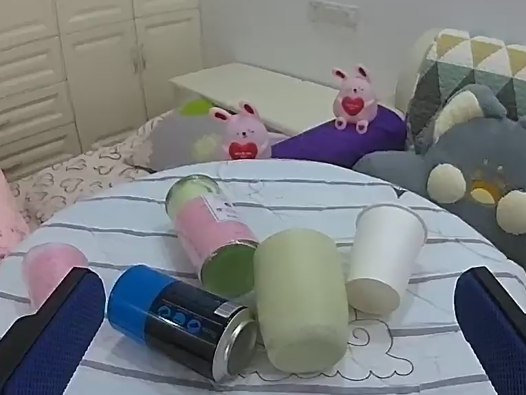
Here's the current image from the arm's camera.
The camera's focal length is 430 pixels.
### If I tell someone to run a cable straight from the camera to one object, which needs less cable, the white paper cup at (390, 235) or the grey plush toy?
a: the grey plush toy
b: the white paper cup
b: the white paper cup

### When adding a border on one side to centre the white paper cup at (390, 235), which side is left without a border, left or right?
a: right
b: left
b: left

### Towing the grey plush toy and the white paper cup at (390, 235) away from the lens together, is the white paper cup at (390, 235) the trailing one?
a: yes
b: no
a: yes

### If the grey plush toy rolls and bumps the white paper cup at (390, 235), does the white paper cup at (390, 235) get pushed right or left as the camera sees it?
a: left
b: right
a: left

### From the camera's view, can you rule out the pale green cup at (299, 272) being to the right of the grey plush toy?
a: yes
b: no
a: yes

